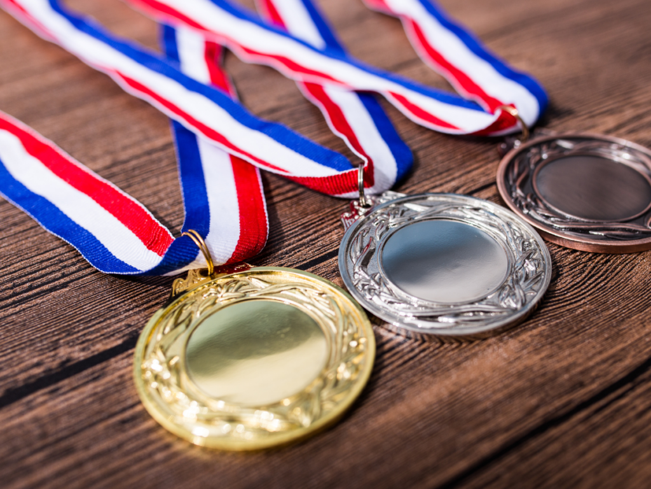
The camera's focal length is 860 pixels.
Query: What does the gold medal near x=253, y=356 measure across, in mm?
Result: 48
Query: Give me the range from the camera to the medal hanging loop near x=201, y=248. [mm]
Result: 187
